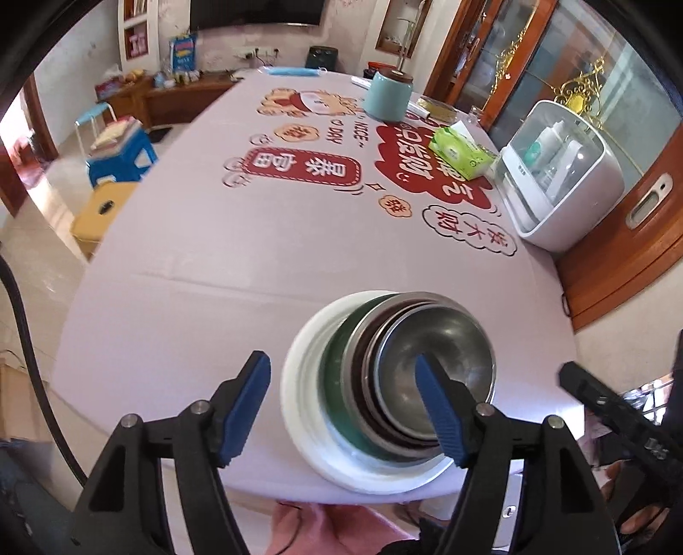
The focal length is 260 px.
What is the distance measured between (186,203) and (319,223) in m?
0.220

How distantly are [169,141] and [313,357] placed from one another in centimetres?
210.7

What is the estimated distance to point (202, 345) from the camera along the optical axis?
26.8 centimetres

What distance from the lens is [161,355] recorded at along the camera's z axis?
0.252 meters

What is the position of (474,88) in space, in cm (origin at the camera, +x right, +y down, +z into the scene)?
(65.3, -98.6, 87.6)

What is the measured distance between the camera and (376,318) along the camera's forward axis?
0.757 feet

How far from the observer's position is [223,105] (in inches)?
19.86

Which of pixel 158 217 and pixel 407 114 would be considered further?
pixel 407 114

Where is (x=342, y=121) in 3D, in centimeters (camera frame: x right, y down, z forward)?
(0.5, -38.5, 51.5)

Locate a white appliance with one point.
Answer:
(559, 179)

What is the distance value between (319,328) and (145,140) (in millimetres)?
1328

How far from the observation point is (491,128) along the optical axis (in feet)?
2.368

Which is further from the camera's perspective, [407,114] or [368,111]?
[407,114]

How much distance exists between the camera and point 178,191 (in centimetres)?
35.9

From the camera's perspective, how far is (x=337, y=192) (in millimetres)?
400

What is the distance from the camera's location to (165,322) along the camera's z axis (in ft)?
0.885

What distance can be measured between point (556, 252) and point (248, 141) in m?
0.692

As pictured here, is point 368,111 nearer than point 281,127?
No
